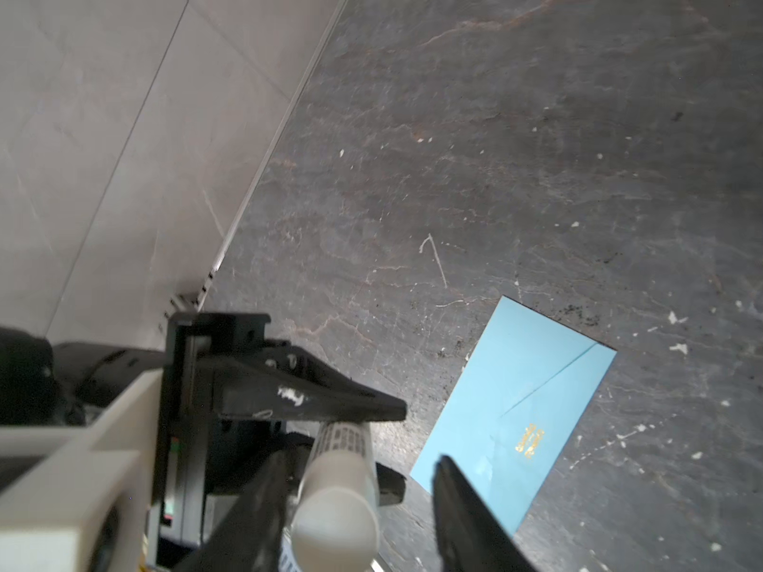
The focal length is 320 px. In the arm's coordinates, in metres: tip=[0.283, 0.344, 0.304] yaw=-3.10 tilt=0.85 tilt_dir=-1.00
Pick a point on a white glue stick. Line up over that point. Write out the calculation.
White glue stick: pixel (334, 527)
Where the gripper would land: (356, 468)
Offset right in the picture ≈ -0.001 m
Offset up in the picture ≈ -0.011 m
Picture right, in the arm's axes = (cos(yaw), sin(yaw)) = (cos(-3.10), sin(-3.10)) = (-0.999, -0.042)
Picture up, in the arm's axes = (-sin(yaw), cos(yaw)) = (0.042, -0.999)
Move = offset right * picture right + offset up * picture up = -0.001 * (-0.999, -0.042) + (-0.011) * (0.042, -0.999) = (0.001, 0.011) m
New position = tip + move = (0.283, 0.344) + (0.001, 0.011) = (0.284, 0.355) m
Distance to move = sqrt(0.001^2 + 0.011^2) = 0.011 m
Lined up before moving (within 0.02 m)? 0.011 < 0.02, so yes
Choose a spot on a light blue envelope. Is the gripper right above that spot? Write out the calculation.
Light blue envelope: pixel (534, 370)
Where the gripper would land: (356, 468)
Offset right in the picture ≈ 0.044 m
Offset up in the picture ≈ 0.024 m
Picture right, in the arm's axes = (cos(yaw), sin(yaw)) = (cos(-3.10), sin(-3.10)) = (-0.999, -0.042)
Picture up, in the arm's axes = (-sin(yaw), cos(yaw)) = (0.042, -0.999)
Move = offset right * picture right + offset up * picture up = 0.044 * (-0.999, -0.042) + 0.024 * (0.042, -0.999) = (-0.043, -0.026) m
New position = tip + move = (0.283, 0.344) + (-0.043, -0.026) = (0.240, 0.318) m
Distance to move = sqrt((-0.043)^2 + (-0.026)^2) = 0.050 m
Lined up (within 0.02 m)? 0.050 >= 0.02, so no
